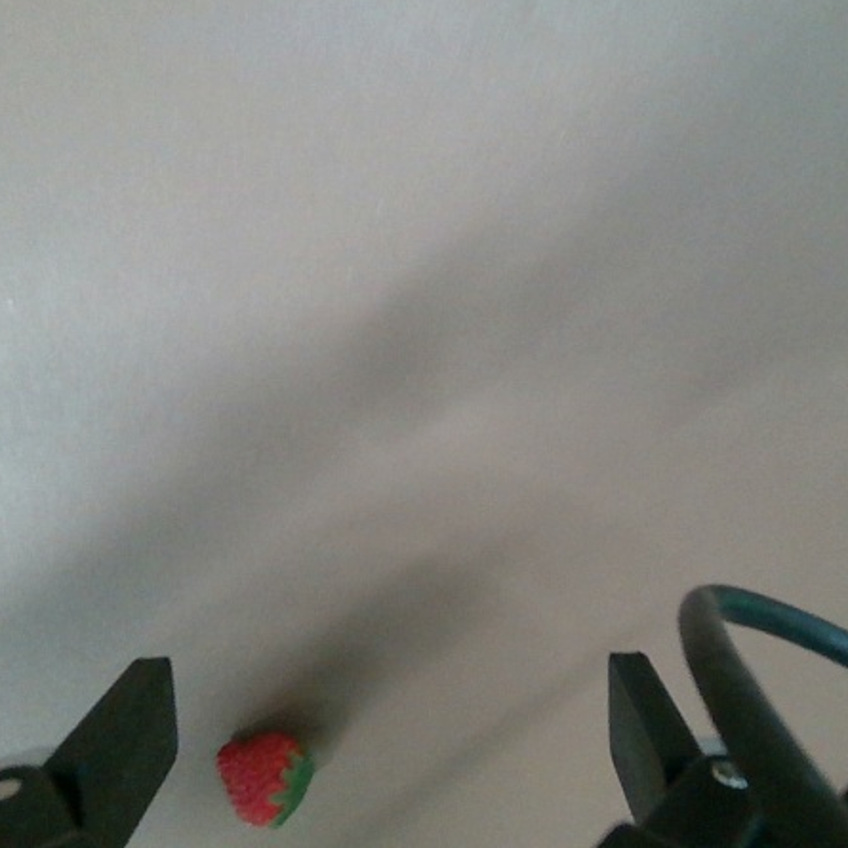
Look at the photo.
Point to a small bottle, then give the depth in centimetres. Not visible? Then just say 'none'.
none
Point to a strawberry, then give the depth in centimetres. Not visible? Then just say 'none'.
(265, 778), 28.1 cm
